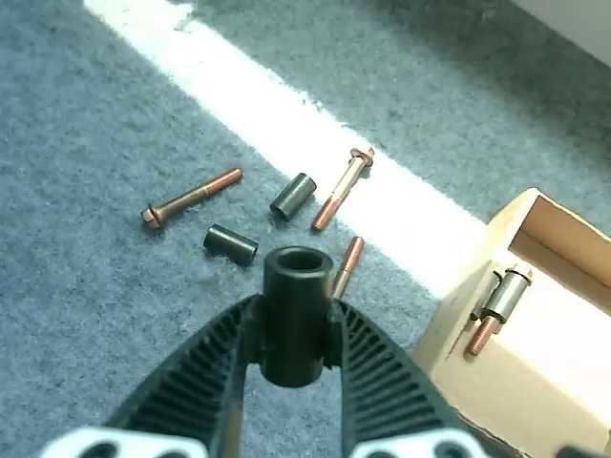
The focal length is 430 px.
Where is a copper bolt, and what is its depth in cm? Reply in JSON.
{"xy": [154, 215], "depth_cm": 28.6}
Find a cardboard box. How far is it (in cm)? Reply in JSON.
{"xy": [533, 393], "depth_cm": 29.7}
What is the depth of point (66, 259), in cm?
28.4
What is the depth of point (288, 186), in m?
0.306
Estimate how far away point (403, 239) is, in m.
0.318
